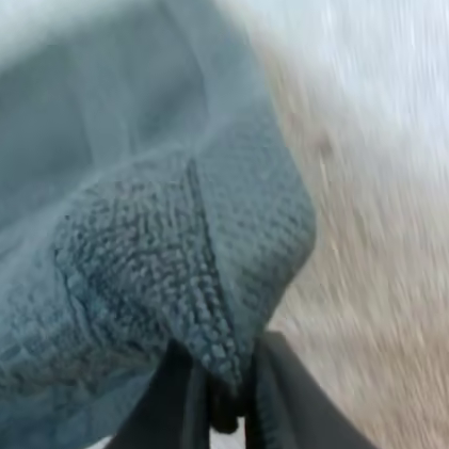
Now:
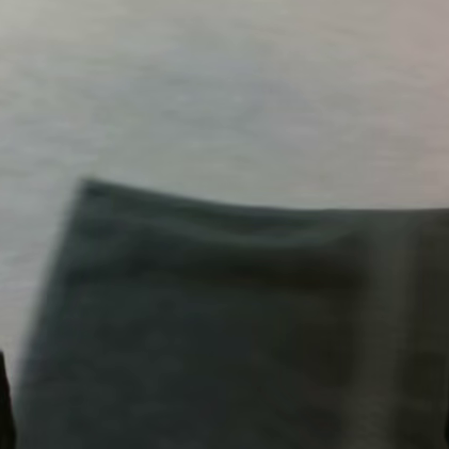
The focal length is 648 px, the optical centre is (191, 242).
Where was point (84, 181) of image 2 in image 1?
out of view
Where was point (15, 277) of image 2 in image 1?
out of view
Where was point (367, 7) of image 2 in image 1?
out of view
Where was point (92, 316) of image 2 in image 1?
out of view
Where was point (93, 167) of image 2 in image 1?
out of view
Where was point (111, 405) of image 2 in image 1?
out of view
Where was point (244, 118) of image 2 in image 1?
out of view
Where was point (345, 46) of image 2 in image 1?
out of view
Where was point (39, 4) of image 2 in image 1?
out of view
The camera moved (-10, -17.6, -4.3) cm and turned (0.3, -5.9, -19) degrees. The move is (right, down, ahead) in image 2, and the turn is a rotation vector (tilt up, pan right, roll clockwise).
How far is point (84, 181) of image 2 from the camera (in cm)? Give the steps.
Same point in image 1: out of view, so can't triangulate
Depth by eye ≈ 46.3 cm
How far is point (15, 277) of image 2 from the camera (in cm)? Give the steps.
Same point in image 1: out of view, so can't triangulate
Depth by eye ≈ 44.8 cm
